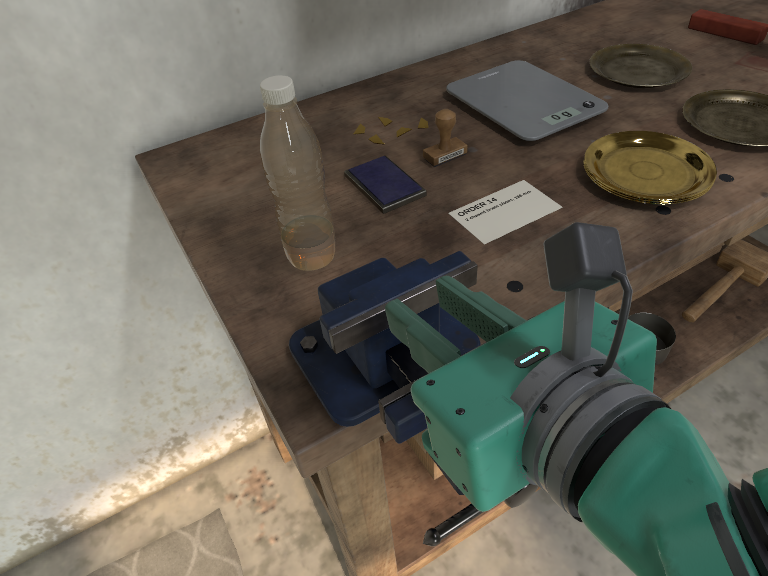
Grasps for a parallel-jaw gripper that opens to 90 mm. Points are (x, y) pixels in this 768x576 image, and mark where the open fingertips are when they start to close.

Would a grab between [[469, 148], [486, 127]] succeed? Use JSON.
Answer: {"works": false, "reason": "misses"}

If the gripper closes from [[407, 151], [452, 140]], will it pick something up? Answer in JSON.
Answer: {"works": false, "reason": "slips"}

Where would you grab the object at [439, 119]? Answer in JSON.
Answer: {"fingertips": [[425, 139], [469, 129]]}

